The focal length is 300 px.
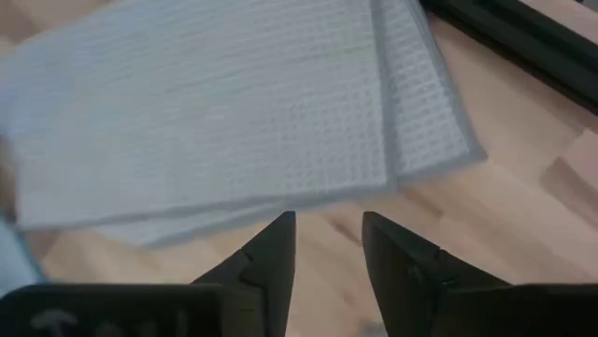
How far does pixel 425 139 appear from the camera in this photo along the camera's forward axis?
194 millimetres

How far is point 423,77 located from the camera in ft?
0.637

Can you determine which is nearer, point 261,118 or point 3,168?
point 261,118

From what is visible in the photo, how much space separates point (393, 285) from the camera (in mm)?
78

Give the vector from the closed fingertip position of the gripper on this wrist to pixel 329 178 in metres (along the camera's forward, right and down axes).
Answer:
(0.101, 0.010, -0.013)

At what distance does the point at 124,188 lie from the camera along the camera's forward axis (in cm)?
25.6

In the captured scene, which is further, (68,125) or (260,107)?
(68,125)

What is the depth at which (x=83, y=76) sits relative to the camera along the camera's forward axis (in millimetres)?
268

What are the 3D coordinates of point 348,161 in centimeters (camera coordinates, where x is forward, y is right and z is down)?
(20.7, 3.3, -0.6)

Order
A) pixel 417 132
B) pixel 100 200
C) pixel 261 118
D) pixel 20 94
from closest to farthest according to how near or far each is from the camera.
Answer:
1. pixel 417 132
2. pixel 261 118
3. pixel 100 200
4. pixel 20 94

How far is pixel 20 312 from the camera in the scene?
0.117 feet

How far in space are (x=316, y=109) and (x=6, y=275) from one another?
0.326 metres

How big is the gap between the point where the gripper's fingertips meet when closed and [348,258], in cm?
10.9

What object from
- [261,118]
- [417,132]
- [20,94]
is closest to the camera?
[417,132]

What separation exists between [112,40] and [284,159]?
188 millimetres

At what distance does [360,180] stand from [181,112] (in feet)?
0.490

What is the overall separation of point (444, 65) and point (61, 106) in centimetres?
32.2

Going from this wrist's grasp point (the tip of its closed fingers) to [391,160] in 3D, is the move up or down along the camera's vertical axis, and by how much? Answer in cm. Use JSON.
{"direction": "up", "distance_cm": 2.5}

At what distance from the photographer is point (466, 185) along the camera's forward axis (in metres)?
0.188

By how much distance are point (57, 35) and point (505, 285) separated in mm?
373

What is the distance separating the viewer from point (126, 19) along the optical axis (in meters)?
0.255

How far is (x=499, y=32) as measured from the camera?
17.2cm

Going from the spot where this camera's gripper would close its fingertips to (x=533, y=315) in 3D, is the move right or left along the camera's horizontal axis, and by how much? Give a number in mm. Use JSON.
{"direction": "right", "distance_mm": 18}

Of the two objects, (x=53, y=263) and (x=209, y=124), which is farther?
(x=53, y=263)

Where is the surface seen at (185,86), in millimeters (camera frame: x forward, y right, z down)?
(240, -91, -67)

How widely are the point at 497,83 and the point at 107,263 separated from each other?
32.7cm

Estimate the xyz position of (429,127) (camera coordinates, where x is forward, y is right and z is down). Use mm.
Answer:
(193, 83, -28)
